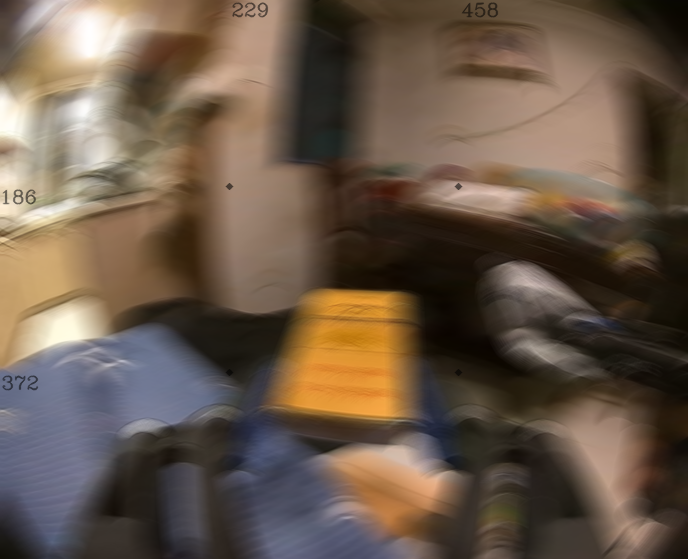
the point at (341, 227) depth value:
151 centimeters
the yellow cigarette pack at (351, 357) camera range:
11 centimeters
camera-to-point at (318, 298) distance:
15 centimeters
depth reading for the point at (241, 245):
106 centimeters
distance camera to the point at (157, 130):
112 centimeters
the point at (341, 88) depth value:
135 centimeters
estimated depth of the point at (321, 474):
26 centimeters
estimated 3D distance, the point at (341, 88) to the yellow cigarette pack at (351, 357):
185 centimeters
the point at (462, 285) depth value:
70 centimeters
